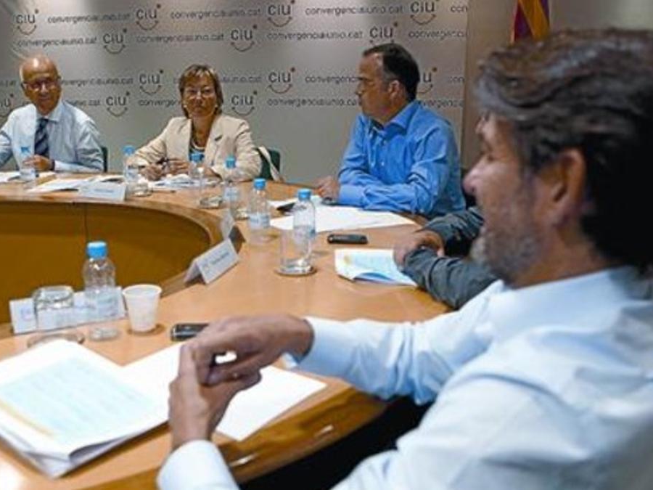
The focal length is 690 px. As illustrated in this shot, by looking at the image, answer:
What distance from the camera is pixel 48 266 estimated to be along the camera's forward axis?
10.6ft

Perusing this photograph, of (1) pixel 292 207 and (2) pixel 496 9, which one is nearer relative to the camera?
(1) pixel 292 207

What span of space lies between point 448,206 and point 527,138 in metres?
2.29

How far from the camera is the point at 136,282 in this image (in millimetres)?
3169

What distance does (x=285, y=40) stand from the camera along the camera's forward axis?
16.2ft

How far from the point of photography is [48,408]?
111cm

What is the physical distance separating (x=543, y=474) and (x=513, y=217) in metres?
0.28

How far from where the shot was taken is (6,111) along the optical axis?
5524 mm

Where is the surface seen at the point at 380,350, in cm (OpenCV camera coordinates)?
(9, 18, 118)

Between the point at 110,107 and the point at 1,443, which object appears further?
the point at 110,107

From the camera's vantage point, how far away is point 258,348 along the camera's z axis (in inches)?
42.9

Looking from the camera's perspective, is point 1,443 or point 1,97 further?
point 1,97

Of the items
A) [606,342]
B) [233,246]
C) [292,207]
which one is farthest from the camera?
[292,207]

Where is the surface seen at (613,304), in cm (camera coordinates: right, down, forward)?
(30, 6, 73)

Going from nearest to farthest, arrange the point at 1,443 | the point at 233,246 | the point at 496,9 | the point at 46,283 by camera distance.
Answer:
the point at 1,443 < the point at 233,246 < the point at 46,283 < the point at 496,9

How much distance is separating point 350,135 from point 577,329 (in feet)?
14.2

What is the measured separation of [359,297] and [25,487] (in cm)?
93

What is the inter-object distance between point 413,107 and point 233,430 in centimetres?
216

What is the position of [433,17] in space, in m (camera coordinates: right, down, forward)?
(0.72, -1.54, 4.67)

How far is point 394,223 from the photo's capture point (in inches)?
97.3

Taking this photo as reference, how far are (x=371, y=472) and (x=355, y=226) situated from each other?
1.65m

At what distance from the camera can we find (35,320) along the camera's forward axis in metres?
1.50

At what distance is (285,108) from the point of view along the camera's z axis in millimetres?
5045
